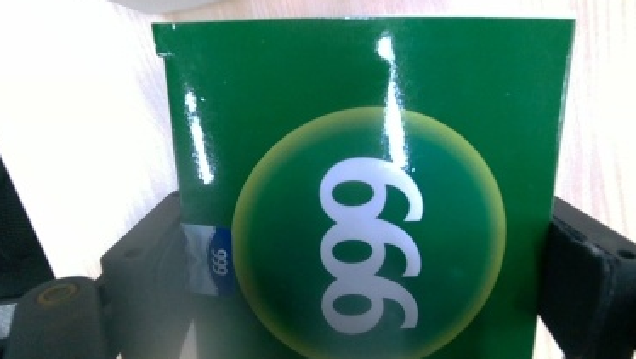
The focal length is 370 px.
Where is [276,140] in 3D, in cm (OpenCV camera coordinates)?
(-0.8, -0.8, 7.2)

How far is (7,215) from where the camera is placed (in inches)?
10.57

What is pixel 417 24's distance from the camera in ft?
0.22

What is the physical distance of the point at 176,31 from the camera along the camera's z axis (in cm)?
6.9

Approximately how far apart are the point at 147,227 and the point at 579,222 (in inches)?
3.52

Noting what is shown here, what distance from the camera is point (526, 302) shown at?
7.9cm

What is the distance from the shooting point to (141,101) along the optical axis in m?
0.18

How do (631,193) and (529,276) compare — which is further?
(631,193)

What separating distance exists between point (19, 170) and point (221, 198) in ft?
0.58

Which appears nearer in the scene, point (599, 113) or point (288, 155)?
point (288, 155)

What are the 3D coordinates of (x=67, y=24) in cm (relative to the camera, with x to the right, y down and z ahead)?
(-11.6, -7.1, 17.1)

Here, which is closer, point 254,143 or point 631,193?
point 254,143

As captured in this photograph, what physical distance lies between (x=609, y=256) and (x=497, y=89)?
3.5cm

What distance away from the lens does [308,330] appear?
0.262 feet

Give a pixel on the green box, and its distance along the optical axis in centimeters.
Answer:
(371, 147), 7.1 centimeters

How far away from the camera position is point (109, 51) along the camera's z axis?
173 mm

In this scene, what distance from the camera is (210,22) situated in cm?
6.8
